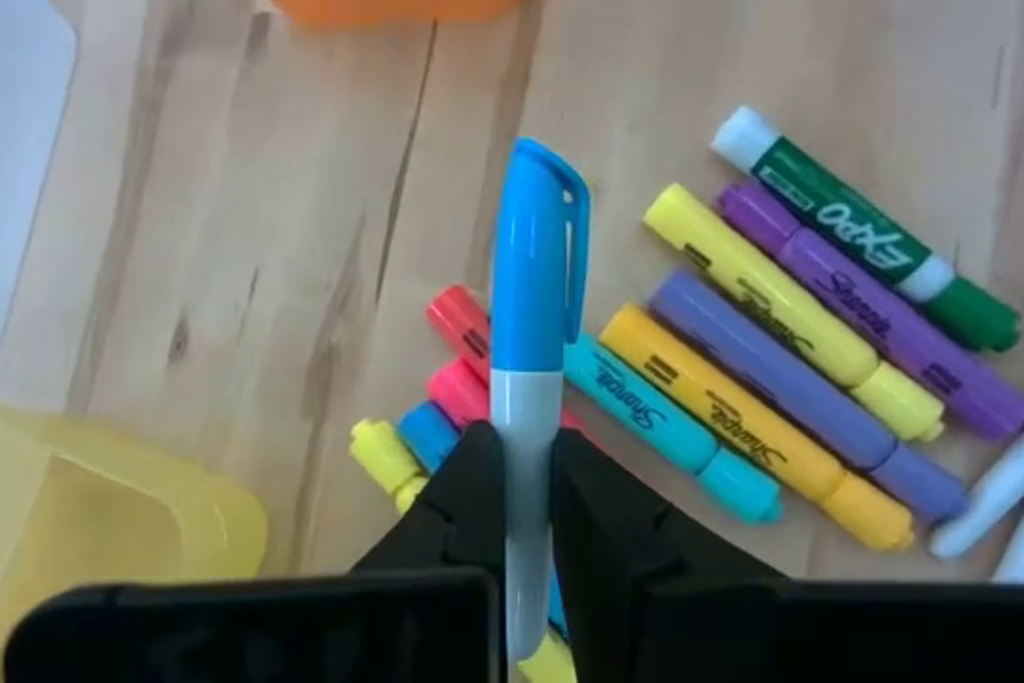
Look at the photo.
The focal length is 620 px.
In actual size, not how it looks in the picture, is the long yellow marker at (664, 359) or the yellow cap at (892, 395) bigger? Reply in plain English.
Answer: The long yellow marker, in real size.
